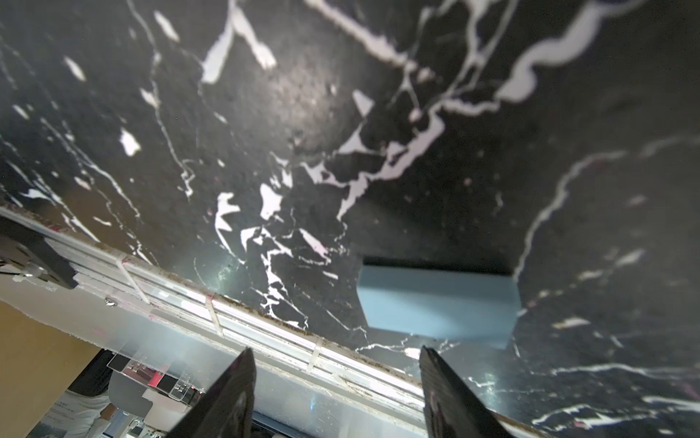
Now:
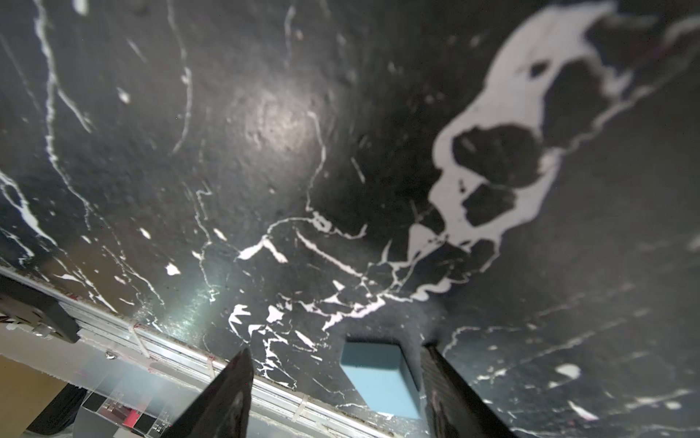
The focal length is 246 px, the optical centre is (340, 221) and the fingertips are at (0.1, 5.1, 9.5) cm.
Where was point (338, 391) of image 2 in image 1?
[358, 326]
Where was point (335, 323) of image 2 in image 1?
[357, 200]
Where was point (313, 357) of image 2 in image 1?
[326, 275]
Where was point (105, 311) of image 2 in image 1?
[90, 243]
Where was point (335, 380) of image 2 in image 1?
[355, 309]
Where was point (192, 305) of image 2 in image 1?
[169, 210]
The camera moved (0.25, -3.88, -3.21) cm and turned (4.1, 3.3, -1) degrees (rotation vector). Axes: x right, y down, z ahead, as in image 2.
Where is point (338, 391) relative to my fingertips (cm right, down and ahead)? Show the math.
Match in image 1: (358, 326)
Lens distortion: small, but non-square pixels can throw off triangulation
Estimated depth ≈ 14.6 cm
Right of the camera ≈ -0.1 cm
Down from the camera ≈ 9.4 cm
From the fingertips = (right, down, depth) - fingertips = (-0.1, 9.4, 14.6) - (0.1, 5.1, 9.5) = (-0.2, 4.3, 5.1) cm
Would closing now pinch that exact spot? no
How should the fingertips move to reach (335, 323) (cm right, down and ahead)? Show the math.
Match in image 1: (357, 200)
Lens distortion: small
Corrected for the turn = (357, 200) rotated by (-4.1, -3.3, 1) degrees = (343, 218)
Parallax in y = 218 - 323 = -105 px
Pixels from centre = 218 - 221 = -3 px
Depth = (focal length · move down - pixels from centre · move ahead) / parallax = (246 · (-3.88) - (-3) · (-3.21)) / (-105) = (-954.48 - 9.63) / (-105) = -964.11 / (-105) = 9.2 cm
Right of the camera ≈ -0.2 cm
Down from the camera ≈ 3.6 cm
From the fingertips = (right, down, depth) - fingertips = (-0.2, 3.6, 9.2) - (0.1, 5.1, 9.5) = (-0.3, -1.5, -0.3) cm
Would closing now pinch that exact spot? maybe
